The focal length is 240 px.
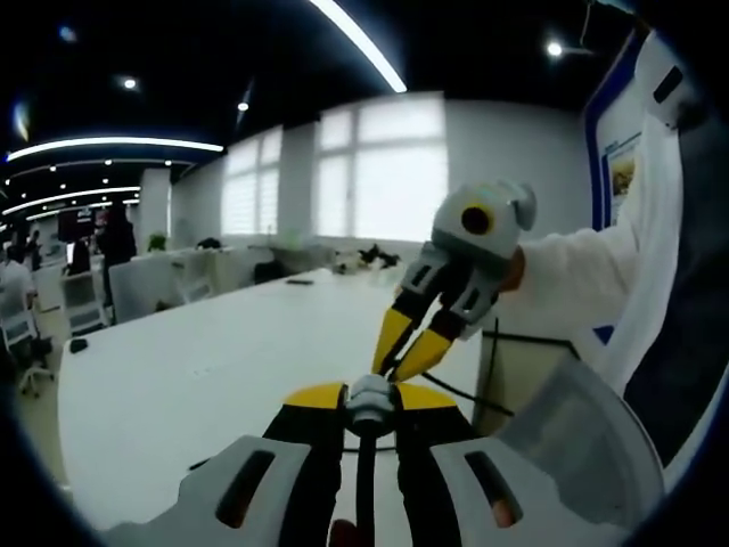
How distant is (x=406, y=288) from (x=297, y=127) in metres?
3.428

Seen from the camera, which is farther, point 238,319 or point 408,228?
point 408,228

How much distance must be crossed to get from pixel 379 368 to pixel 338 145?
295.2cm

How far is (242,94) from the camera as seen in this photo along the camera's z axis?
222.3 cm

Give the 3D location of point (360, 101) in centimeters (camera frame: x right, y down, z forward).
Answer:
(-9.0, -208.6, 235.4)

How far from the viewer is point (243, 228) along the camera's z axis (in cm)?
347.1

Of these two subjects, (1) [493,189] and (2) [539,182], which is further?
(2) [539,182]

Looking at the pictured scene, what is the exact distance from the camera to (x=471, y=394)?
456 millimetres

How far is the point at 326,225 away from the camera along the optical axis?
2.856 m

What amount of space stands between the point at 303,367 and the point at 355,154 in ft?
8.368

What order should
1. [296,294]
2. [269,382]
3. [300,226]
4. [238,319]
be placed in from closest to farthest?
[269,382] < [238,319] < [296,294] < [300,226]

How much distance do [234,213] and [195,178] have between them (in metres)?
1.888

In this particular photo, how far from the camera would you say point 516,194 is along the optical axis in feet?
0.535

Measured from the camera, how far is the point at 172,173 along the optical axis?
3909mm

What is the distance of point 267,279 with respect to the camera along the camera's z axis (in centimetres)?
158.6

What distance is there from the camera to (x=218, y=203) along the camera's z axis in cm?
366.8

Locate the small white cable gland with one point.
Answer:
(370, 400)

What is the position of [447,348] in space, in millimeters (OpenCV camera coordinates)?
(53, 49, 151)
